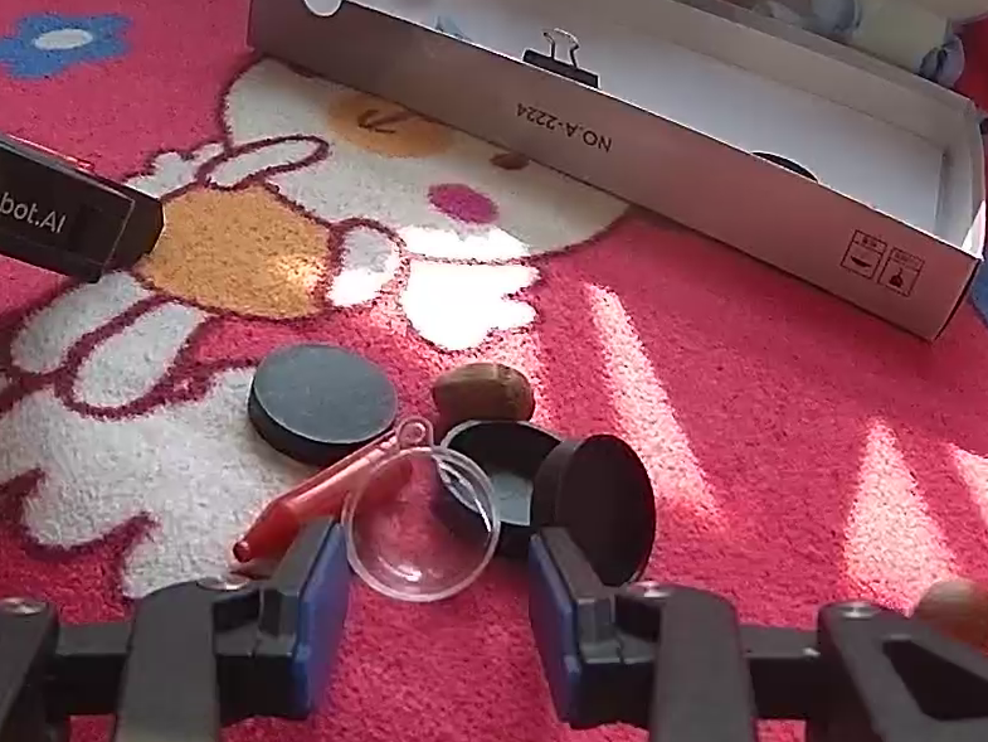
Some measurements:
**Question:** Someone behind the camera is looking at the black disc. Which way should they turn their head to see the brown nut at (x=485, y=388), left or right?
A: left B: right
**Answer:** B

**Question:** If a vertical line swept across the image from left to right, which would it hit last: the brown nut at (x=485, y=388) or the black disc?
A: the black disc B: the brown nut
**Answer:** B

